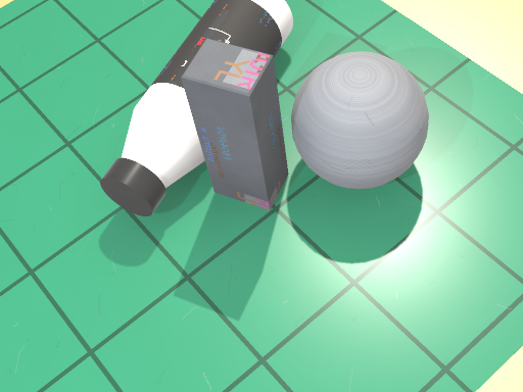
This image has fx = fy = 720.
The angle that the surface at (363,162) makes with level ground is 75 degrees.
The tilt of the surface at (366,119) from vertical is 53 degrees.
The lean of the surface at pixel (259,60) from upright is 89 degrees.
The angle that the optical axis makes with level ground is 56 degrees.
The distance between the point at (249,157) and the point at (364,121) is 55mm.
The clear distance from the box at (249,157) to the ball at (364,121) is 5mm.
